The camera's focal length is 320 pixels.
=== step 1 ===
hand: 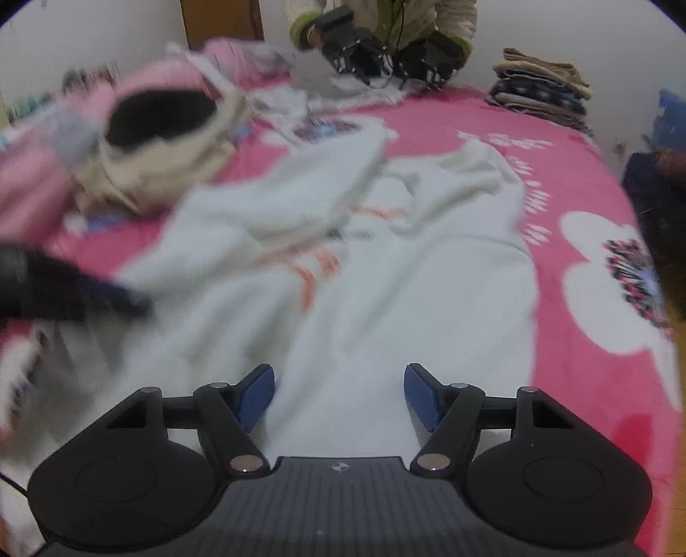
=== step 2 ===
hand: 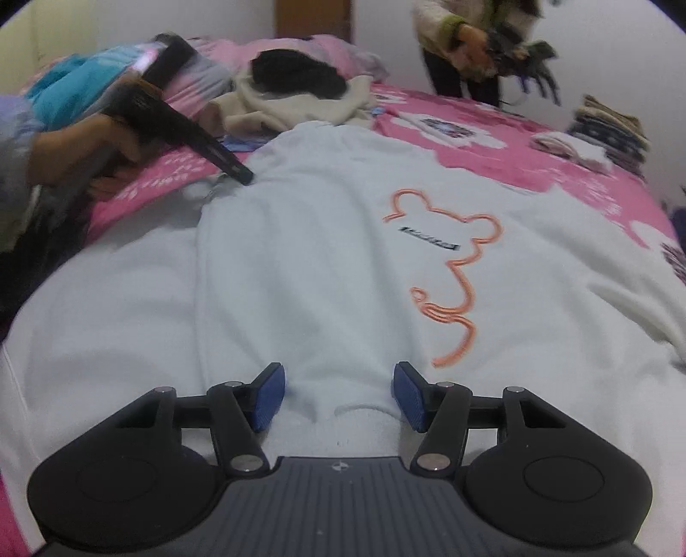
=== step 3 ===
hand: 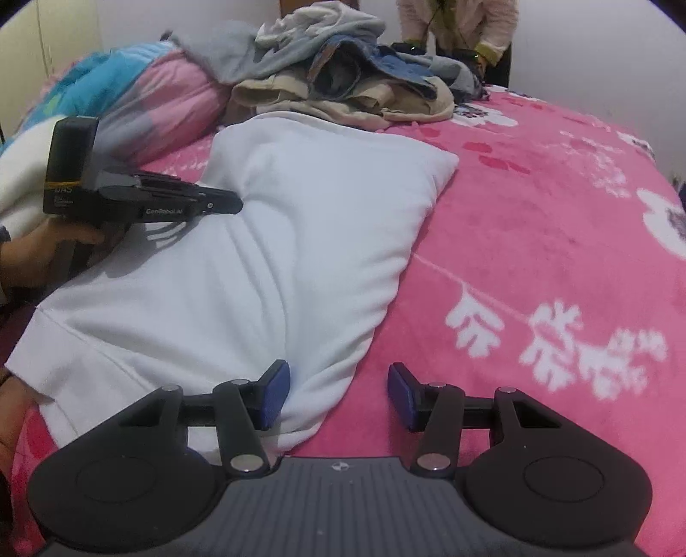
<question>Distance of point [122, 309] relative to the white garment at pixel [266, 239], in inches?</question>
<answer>My estimate is 4.6 inches.</answer>
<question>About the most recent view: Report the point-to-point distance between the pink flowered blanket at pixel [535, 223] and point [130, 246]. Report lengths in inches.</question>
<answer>About 14.2 inches.</answer>
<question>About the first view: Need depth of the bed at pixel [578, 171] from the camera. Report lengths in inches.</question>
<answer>14.3 inches or so.</answer>
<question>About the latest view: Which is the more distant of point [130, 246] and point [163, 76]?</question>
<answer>Point [163, 76].</answer>
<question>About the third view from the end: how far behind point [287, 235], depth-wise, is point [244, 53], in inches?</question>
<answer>Just about 24.6 inches.</answer>
